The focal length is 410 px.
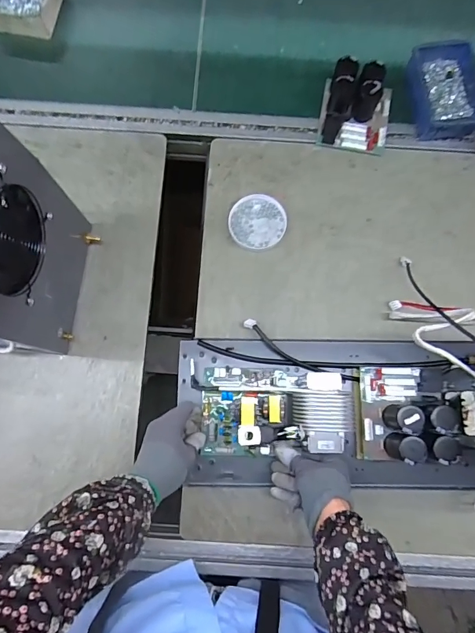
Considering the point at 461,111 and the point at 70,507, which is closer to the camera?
the point at 70,507

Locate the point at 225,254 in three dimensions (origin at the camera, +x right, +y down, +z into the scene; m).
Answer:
(-0.019, -0.095, 0.627)

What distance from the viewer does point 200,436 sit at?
1.795ft

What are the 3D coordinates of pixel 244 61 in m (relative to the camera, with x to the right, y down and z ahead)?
(0.012, -0.436, 0.700)

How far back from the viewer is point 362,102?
0.646m

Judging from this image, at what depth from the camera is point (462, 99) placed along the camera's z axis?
0.667m

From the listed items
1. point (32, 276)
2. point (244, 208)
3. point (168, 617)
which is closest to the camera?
point (168, 617)

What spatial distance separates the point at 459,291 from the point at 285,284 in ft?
0.867

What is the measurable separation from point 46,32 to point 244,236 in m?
0.491

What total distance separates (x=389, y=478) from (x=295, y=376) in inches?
7.44

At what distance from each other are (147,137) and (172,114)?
0.060 meters

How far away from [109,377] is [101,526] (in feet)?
0.795

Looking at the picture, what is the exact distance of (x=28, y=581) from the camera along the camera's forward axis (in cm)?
30.7

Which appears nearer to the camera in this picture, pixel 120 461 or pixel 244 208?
pixel 120 461

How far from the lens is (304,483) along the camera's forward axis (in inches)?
19.39

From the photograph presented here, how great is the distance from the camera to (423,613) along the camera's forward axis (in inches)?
47.26

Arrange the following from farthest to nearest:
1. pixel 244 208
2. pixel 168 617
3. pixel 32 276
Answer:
pixel 244 208 > pixel 32 276 > pixel 168 617

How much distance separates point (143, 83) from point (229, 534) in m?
0.755

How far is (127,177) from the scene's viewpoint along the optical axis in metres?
0.651

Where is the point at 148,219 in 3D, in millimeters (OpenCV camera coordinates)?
(-139, -151, 639)

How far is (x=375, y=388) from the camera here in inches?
21.99

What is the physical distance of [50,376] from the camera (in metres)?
0.592

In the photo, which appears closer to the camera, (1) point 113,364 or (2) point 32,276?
(2) point 32,276
